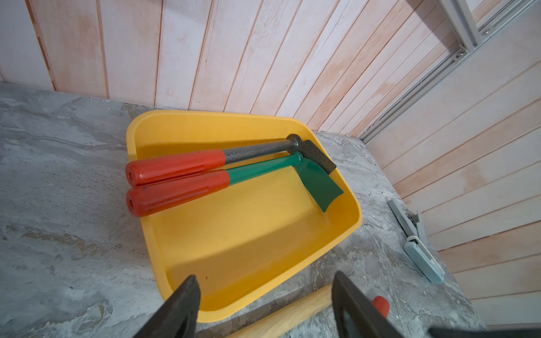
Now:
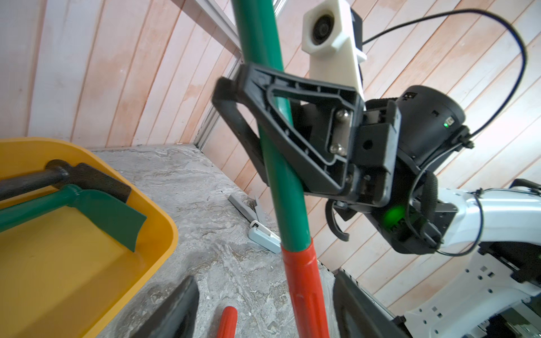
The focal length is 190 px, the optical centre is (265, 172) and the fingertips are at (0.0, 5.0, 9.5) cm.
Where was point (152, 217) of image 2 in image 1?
[345, 193]
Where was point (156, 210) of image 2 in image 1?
[348, 189]
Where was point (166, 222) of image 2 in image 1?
[354, 202]
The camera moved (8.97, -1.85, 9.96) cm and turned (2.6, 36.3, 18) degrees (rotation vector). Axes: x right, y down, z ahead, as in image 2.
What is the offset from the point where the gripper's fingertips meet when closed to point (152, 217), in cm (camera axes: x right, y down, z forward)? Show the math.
Same point in image 1: (345, 193)
Lens distortion: small
Without the rotation = (345, 193) rotated by (-2.6, -36.3, -18) degrees = (225, 195)
Shift in x = 225 - 152 = 73 px
Pixels from centre = 225 - 265 = -40 px
Depth = (focal length * move right - pixels from centre * move ahead) / shift = (190 * 8.97 - (-40) * 9.96) / 73 = (1704.3 - (-398.4)) / 73 = 2102.7 / 73 = 28.8 cm
Right of the camera ~ -17.1 cm
Down from the camera ~ 6.3 cm
Offset = (right, down, depth) - fingertips = (-17.1, 6.3, 28.8) - (0.0, 5.0, 9.5) = (-17.1, 1.3, 19.3) cm
Would closing now pinch that exact spot? no
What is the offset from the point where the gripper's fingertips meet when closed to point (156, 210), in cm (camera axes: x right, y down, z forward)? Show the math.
Same point in image 1: (348, 189)
Lens distortion: small
Without the rotation = (348, 189) rotated by (-2.6, -36.3, -18) degrees = (227, 190)
Shift in x = 227 - 156 = 71 px
Pixels from centre = 227 - 265 = -38 px
Depth = (focal length * move right - pixels from centre * move ahead) / shift = (190 * 8.97 - (-38) * 9.96) / 71 = (1704.3 - (-378.48)) / 71 = 2082.78 / 71 = 29.3 cm
Right of the camera ~ -16.8 cm
Down from the camera ~ 5.4 cm
Offset = (right, down, depth) - fingertips = (-16.8, 5.4, 29.3) - (0.0, 5.0, 9.5) = (-16.8, 0.4, 19.8) cm
Would closing now pinch that exact spot? no
